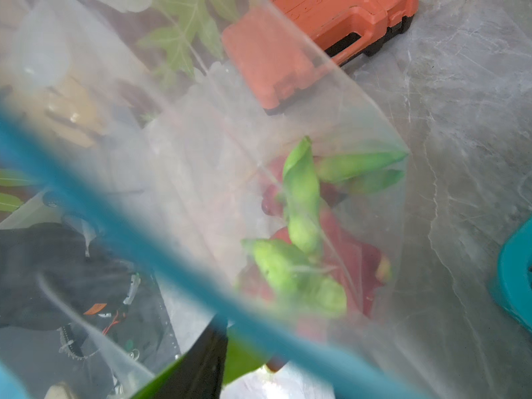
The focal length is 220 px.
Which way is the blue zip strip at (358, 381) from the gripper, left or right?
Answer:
right
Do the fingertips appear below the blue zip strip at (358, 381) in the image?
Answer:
no
